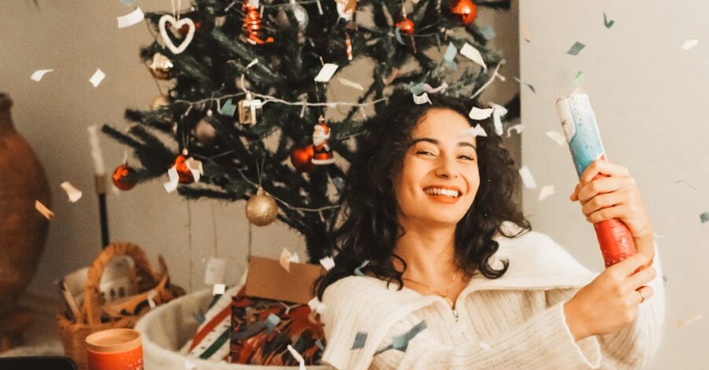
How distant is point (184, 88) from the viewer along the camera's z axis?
2.01 m

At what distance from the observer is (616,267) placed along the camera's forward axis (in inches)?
49.6

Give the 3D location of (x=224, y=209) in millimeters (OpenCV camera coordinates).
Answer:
(-451, 84, 3073)

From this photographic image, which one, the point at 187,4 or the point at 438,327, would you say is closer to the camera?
the point at 438,327

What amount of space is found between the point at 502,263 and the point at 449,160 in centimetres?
22

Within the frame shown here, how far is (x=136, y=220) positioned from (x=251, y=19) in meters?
1.74

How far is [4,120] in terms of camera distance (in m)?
3.21

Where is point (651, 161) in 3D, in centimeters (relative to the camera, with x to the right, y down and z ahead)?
(66, -5, 195)

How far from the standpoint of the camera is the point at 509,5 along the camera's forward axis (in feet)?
6.65

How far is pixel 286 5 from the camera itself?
182cm

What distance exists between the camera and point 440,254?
161cm

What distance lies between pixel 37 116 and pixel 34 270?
0.74 metres

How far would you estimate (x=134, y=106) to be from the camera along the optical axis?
3.27 metres

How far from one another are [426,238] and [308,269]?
20.9 inches

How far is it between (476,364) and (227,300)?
1.03 m

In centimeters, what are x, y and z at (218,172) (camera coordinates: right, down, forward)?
(-30, -3, 196)

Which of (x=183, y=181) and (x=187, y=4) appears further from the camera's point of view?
(x=187, y=4)

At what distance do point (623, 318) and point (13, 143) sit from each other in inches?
100

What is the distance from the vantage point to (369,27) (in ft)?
6.28

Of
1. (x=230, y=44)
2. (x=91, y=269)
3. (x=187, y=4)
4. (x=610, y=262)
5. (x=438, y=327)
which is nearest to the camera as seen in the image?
(x=610, y=262)

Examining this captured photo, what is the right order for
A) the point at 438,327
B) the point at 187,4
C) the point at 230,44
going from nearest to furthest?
the point at 438,327 → the point at 230,44 → the point at 187,4

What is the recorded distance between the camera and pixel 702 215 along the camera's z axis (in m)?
1.61

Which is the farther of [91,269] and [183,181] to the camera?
[91,269]
